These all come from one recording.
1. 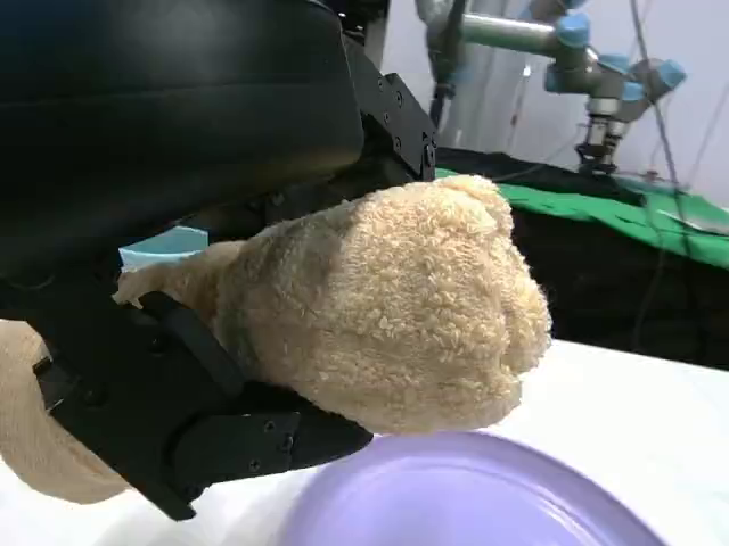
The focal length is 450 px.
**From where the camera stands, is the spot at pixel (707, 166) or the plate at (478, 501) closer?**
the plate at (478, 501)

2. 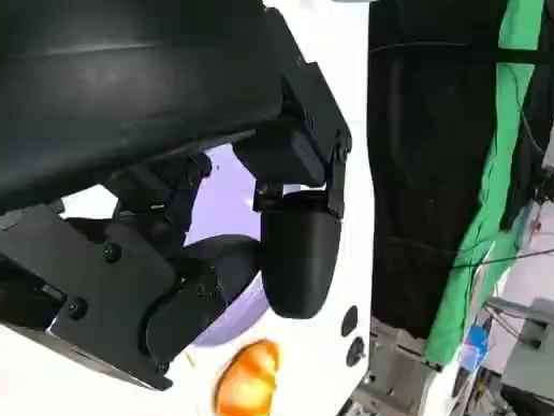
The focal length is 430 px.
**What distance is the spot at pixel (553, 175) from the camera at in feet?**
3.9 feet

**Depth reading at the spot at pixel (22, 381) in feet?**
0.9 feet

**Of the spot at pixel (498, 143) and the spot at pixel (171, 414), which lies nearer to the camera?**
the spot at pixel (171, 414)

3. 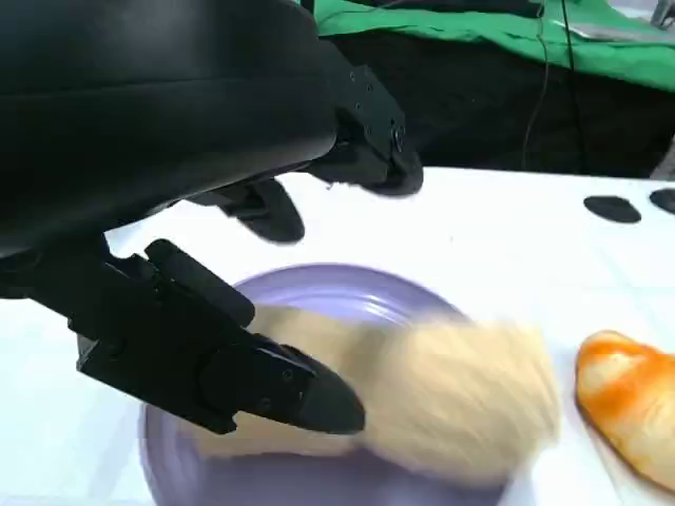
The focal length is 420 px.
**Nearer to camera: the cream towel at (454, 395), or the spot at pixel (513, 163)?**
the cream towel at (454, 395)

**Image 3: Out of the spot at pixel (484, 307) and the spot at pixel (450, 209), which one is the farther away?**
the spot at pixel (450, 209)

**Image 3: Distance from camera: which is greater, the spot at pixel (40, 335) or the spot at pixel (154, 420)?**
the spot at pixel (40, 335)

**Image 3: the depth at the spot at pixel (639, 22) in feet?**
3.0 feet

